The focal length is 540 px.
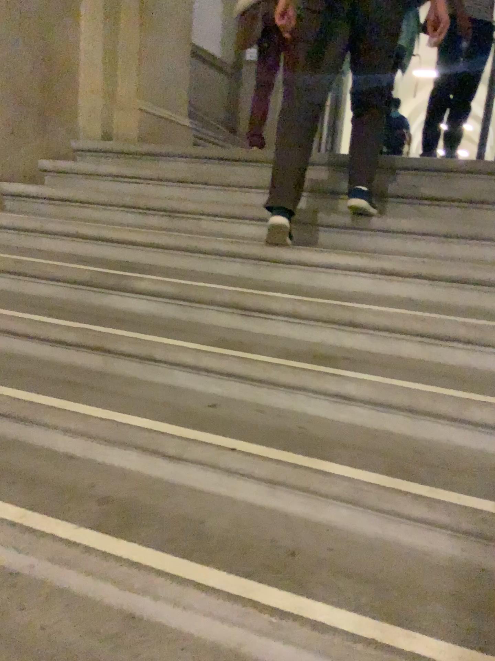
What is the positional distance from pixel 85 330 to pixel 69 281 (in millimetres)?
426

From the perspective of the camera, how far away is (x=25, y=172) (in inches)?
123

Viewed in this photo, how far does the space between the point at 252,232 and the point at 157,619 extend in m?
1.67

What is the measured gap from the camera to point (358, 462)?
54.8 inches

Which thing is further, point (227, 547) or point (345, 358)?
point (345, 358)

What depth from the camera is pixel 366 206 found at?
7.73ft

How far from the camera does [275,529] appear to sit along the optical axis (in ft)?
4.37

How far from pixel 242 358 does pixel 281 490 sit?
44 cm

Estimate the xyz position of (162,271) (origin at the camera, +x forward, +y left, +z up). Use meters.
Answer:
(2.28, 0.35, 0.22)

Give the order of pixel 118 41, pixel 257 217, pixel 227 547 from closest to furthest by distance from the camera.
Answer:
pixel 227 547, pixel 257 217, pixel 118 41

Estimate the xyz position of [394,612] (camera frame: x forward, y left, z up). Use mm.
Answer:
(1092, -297, -579)

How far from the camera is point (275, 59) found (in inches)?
140

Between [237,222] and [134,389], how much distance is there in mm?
1109

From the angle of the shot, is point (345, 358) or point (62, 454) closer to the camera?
point (62, 454)

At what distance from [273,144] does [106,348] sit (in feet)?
3.33

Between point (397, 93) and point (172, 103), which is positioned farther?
point (172, 103)

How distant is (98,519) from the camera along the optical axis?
4.32ft

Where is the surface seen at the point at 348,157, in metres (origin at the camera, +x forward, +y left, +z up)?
(2.45, -0.46, 0.74)

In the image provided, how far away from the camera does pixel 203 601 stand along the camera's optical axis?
1.13 m

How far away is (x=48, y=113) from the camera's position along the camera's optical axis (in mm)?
3338

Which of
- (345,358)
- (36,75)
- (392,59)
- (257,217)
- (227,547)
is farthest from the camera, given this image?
(36,75)

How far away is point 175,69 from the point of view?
4125 mm

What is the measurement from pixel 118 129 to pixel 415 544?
321cm
